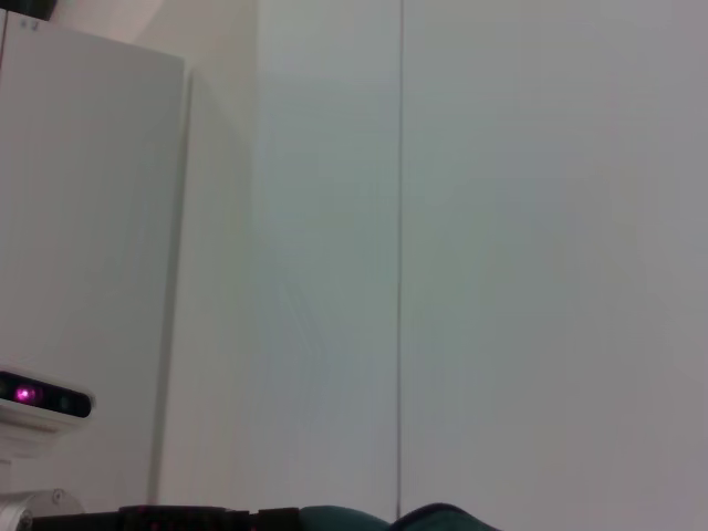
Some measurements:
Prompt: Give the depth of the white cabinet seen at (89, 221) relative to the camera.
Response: About 133.3 centimetres.

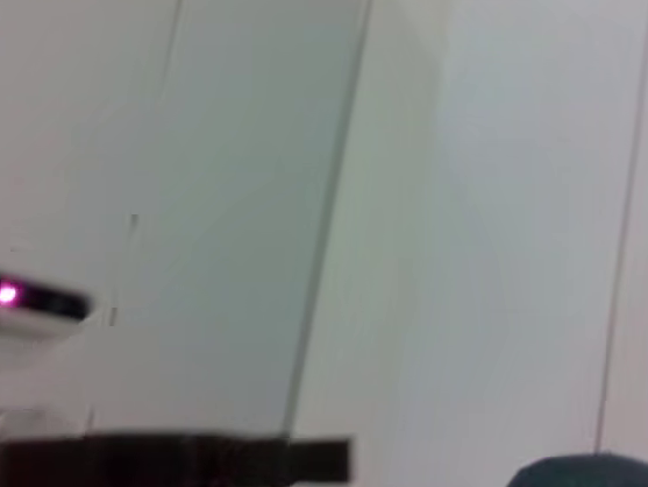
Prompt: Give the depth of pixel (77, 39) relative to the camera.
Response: About 126.4 centimetres.

